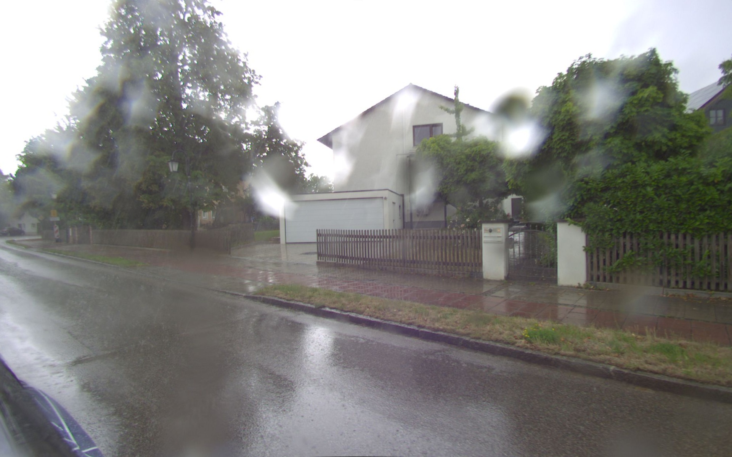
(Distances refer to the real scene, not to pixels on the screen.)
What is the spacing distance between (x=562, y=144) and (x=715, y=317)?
12.4 feet

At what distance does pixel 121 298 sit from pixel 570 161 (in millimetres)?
9951

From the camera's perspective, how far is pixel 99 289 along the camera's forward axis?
973cm

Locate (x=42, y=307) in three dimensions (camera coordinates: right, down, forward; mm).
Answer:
(-6180, 1512, 7407)

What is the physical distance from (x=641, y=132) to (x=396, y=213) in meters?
15.3

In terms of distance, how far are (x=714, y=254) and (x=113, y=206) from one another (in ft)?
101

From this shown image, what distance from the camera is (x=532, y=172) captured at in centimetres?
853

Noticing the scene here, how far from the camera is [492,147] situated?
12.4 m

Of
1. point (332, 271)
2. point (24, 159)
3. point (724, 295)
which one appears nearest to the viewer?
point (724, 295)

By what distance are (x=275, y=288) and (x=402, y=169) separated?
1774cm

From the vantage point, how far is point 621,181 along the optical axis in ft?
22.8

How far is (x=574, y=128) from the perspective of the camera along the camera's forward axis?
24.2ft

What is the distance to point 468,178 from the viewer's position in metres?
12.3

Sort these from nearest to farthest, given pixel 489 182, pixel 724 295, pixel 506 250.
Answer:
pixel 724 295 < pixel 506 250 < pixel 489 182

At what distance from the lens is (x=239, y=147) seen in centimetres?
2348

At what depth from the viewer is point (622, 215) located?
23.0ft

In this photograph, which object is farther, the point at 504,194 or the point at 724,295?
the point at 504,194

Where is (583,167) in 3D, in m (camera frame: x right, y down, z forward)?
(4.43, -1.15, 7.56)

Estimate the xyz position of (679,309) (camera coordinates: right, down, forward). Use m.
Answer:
(5.50, 1.39, 6.55)

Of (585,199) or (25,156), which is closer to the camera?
(585,199)

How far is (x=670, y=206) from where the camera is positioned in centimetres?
661

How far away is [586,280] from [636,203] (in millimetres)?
1641

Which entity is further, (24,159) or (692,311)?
(24,159)
